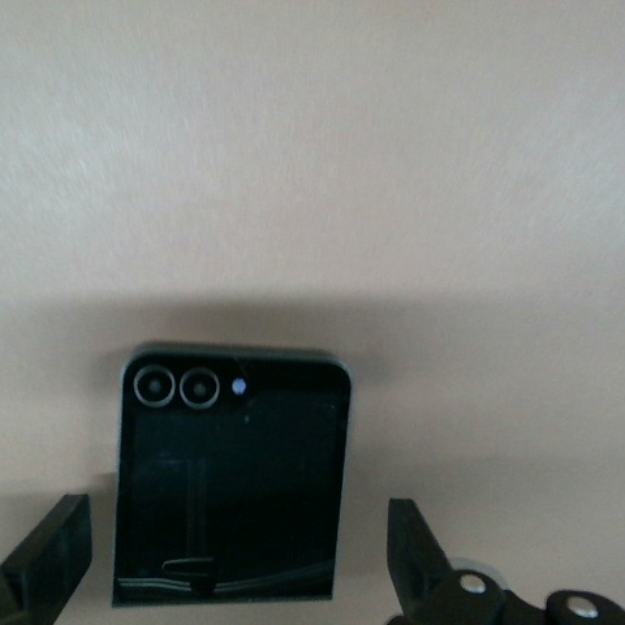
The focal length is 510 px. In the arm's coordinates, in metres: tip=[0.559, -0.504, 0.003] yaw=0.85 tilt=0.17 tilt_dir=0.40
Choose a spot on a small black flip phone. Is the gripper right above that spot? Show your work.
Small black flip phone: pixel (232, 483)
Where the gripper would land: (240, 508)
Offset right in the picture ≈ -0.002 m
Offset up in the picture ≈ 0.009 m
Picture right, in the arm's axes = (cos(yaw), sin(yaw)) = (cos(0.85), sin(0.85)) = (0.660, 0.751)
Picture up, in the arm's axes = (-sin(yaw), cos(yaw)) = (-0.751, 0.660)
Move = offset right × picture right + offset up × picture up = -0.002 × (0.660, 0.751) + 0.009 × (-0.751, 0.660) = (-0.008, 0.004) m
Target = tip + move = (0.559, -0.504) + (-0.008, 0.004) = (0.551, -0.500) m
Length of the move = √((-0.008)² + 0.004²) = 0.009 m
Lined up (within 0.02 m)? 0.009 < 0.02, so yes
